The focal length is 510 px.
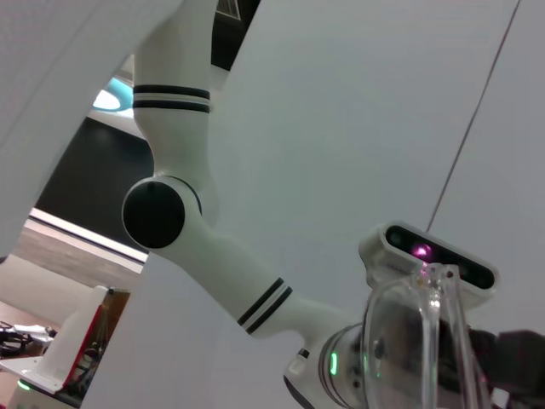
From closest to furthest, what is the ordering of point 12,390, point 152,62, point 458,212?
point 152,62, point 458,212, point 12,390

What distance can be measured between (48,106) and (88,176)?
3905mm

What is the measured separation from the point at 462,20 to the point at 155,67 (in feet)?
1.821

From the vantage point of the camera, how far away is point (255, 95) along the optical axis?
2.669 ft

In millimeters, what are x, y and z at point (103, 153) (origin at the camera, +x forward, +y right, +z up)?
(3947, -1329, 399)

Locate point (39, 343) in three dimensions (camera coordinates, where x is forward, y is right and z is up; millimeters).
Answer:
(2753, -1260, -727)

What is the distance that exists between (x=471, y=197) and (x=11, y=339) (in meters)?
2.625

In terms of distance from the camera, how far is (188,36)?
446 mm

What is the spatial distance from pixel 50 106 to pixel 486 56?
0.700 meters

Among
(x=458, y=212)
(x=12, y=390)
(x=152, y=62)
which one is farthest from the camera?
(x=12, y=390)

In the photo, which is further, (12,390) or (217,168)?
(12,390)

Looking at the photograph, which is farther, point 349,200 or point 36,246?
point 36,246

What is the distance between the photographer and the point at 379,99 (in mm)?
798

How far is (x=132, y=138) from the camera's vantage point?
3947 mm

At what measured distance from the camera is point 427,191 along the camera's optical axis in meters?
0.775

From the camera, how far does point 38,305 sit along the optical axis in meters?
3.514

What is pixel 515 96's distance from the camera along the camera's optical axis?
78.5cm

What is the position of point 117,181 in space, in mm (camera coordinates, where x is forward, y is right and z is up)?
(3922, -1213, 184)

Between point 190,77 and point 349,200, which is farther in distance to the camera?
point 349,200

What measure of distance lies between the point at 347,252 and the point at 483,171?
0.770 feet

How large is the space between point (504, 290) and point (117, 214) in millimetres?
3510

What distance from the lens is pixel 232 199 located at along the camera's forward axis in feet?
2.622

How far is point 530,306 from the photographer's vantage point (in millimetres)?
747
